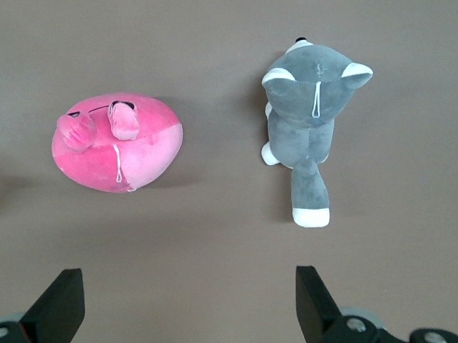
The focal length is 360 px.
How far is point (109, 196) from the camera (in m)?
0.624
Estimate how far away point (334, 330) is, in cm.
10.4
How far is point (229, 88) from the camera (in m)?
0.610
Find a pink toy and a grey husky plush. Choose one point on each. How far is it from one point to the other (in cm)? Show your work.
Pink toy: pixel (115, 143), depth ≈ 46.1 cm
Grey husky plush: pixel (312, 82), depth ≈ 45.3 cm
Offset in the image plane ≈ 26.1 cm
Depth offset = 46.1 - 45.3 = 0.8 cm
Distance = √(offset in the image plane² + depth offset²) = √(26.1² + 0.8²) = 26.1 cm
